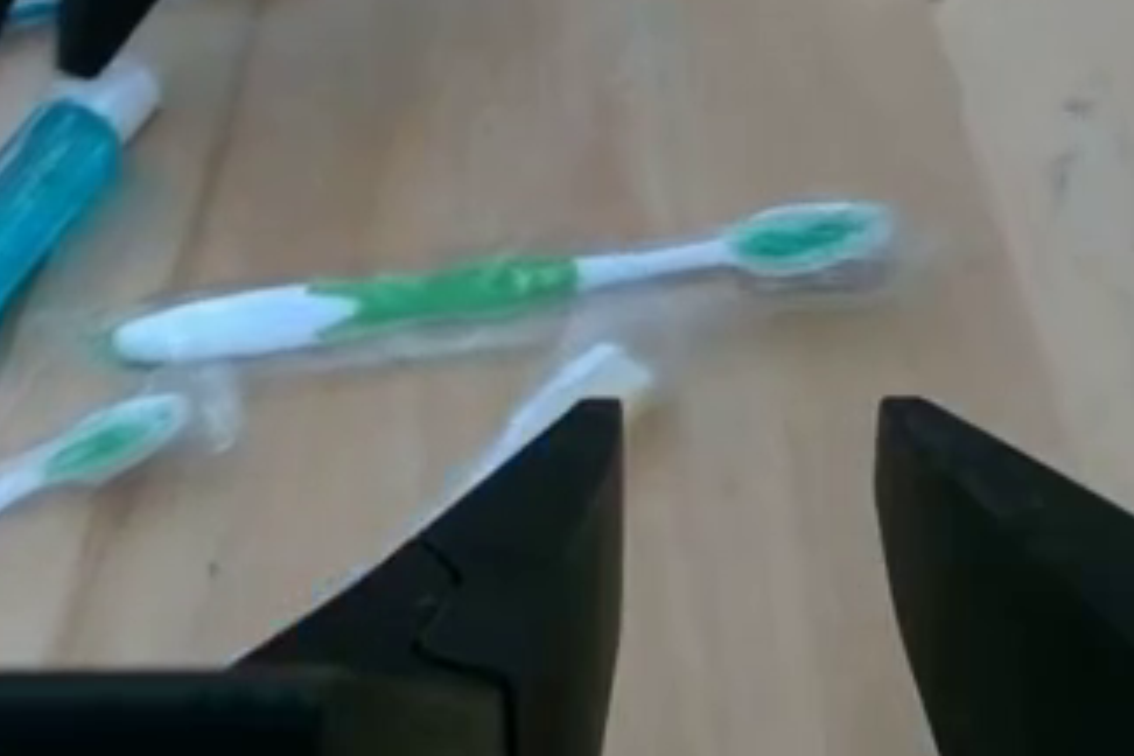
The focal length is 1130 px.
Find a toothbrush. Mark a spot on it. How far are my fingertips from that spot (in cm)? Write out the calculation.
Where the fingertips would meet: pixel (748, 439), depth ≈ 10.9 cm
Toothbrush: pixel (810, 243), depth ≈ 22.1 cm
Ahead = object depth − fingertip depth = 22.1 − 10.9 = 11.2 cm
Right of the fingertips ≈ 2.3 cm
Down from the fingertips ≈ -1.9 cm
Straight-line distance = √(ahead² + right² + down²) = √(11.2² + 2.3² + (-1.9)²) = 11.6 cm
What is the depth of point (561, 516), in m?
0.078
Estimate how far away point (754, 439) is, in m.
0.210
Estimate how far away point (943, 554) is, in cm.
8.8
